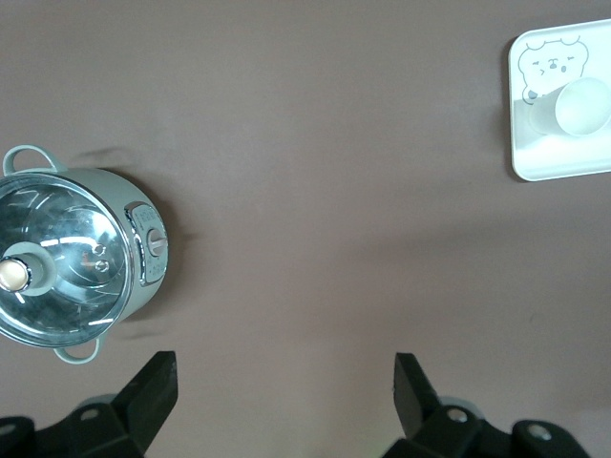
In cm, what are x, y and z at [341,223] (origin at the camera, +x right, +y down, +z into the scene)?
(5.3, -1.5, 60.6)

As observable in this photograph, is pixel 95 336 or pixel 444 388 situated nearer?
pixel 95 336

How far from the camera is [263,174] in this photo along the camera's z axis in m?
0.595

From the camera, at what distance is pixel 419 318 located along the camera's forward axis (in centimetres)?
63.0

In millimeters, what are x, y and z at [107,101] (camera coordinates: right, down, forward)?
(-319, -209, 582)

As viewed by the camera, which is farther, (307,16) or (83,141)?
(83,141)

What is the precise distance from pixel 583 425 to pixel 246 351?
614 mm

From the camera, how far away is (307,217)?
60.6 cm

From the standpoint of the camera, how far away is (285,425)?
672 millimetres

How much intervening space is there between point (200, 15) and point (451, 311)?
620 mm

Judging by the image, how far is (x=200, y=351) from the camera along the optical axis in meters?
0.652

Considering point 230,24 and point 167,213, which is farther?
point 167,213

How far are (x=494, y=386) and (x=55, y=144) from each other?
0.848m

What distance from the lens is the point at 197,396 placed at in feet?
2.190

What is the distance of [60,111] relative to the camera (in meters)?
0.586

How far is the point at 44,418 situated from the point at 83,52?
0.651 m

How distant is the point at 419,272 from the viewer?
61.6 cm
